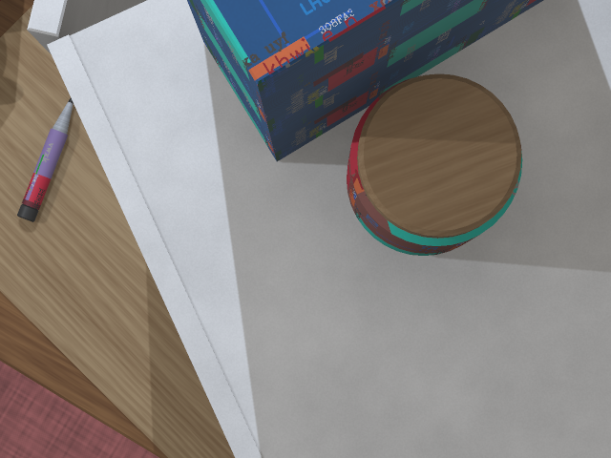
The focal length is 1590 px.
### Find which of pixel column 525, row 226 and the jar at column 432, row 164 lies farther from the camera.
pixel column 525, row 226

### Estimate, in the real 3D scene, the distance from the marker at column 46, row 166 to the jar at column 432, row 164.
587 mm

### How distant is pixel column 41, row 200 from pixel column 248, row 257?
472 mm

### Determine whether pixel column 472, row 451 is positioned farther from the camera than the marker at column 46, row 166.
no

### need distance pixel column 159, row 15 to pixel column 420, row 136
161 mm

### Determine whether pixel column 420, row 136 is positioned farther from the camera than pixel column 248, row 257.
no

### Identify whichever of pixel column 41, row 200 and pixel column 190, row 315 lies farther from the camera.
pixel column 41, row 200

